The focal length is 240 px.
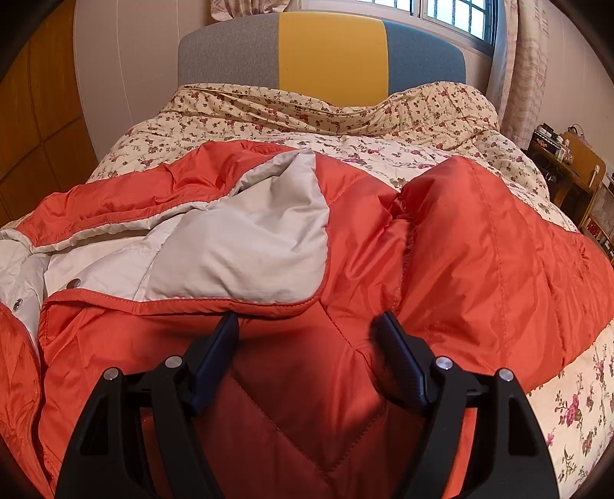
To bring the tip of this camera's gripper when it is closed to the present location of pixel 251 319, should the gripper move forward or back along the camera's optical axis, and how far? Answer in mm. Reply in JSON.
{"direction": "back", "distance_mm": 24}

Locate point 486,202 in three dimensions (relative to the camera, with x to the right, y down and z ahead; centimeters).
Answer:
(11.0, -3.3, 11.0)

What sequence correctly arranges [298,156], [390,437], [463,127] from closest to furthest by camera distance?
[390,437]
[298,156]
[463,127]

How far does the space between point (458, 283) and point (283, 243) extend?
8.6 centimetres

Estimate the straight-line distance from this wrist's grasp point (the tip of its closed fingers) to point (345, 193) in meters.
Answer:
0.087

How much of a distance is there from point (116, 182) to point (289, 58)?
0.748 meters

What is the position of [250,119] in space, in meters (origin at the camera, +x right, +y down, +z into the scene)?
(-0.188, -0.462, 0.683)

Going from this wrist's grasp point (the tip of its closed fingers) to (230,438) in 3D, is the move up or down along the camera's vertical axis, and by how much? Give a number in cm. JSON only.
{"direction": "down", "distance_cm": 3.3}

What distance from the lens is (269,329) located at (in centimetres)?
10.1

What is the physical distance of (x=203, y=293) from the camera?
0.347ft

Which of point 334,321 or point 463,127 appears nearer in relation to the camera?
point 334,321

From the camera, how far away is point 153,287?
0.352ft

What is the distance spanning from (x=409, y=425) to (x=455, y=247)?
85 millimetres

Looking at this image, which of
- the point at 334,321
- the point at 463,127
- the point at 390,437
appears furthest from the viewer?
the point at 463,127

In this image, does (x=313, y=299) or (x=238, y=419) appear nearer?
(x=238, y=419)

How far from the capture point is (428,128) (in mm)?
692

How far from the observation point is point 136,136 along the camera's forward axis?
452 millimetres

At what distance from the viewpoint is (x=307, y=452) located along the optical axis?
68 millimetres

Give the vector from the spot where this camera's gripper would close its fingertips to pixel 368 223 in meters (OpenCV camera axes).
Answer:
(0.036, -0.056, 0.006)

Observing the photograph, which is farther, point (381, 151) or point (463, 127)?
point (463, 127)

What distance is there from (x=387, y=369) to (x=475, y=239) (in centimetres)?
8.0

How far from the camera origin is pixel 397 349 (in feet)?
0.262

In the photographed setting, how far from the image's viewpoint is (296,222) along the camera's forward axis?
0.119 metres

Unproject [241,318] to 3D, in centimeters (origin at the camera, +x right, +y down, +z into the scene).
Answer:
(-3.1, 2.9, 10.6)

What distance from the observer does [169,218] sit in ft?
0.469

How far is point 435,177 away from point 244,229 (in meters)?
0.122

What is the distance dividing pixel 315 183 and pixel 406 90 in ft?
2.670
